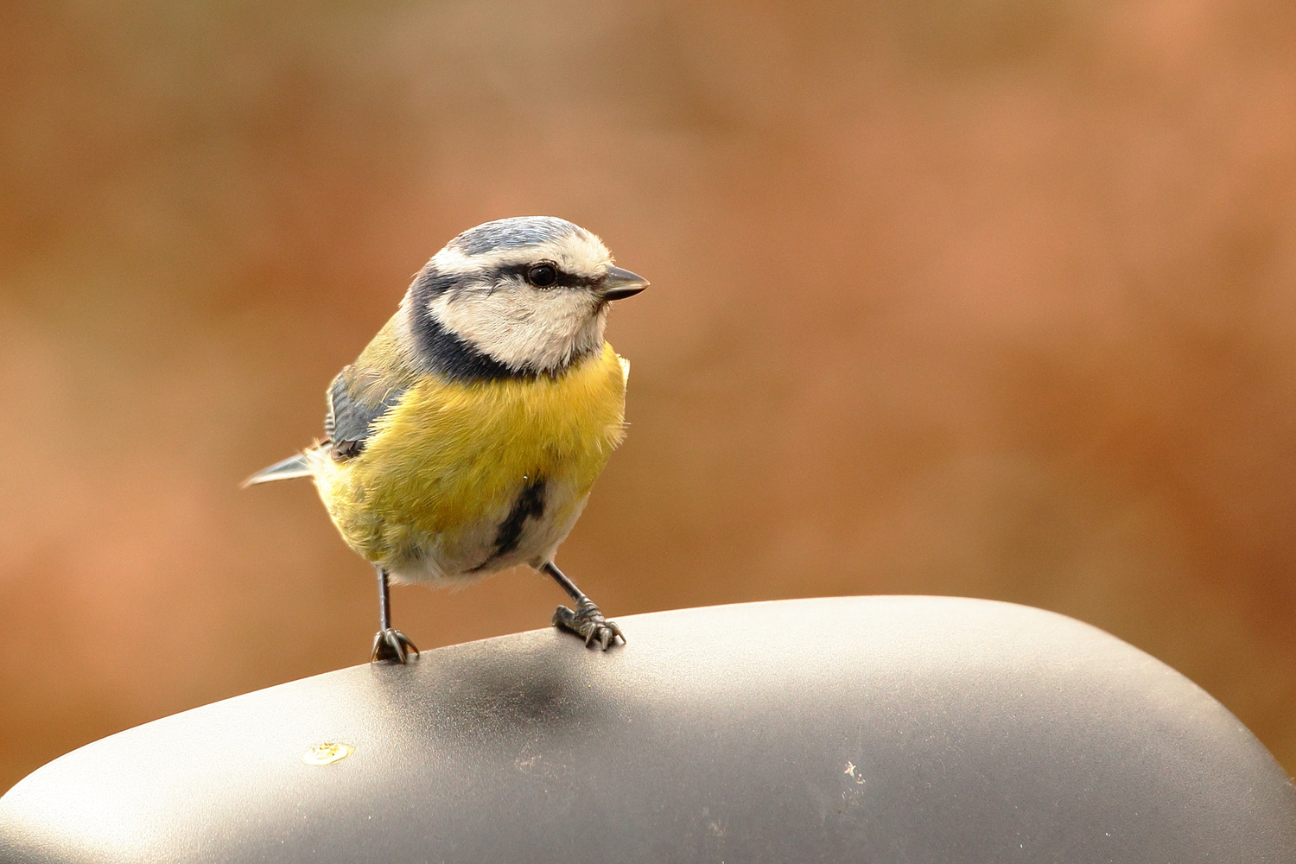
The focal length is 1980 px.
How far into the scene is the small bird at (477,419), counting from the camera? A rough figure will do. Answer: ~11 inches.
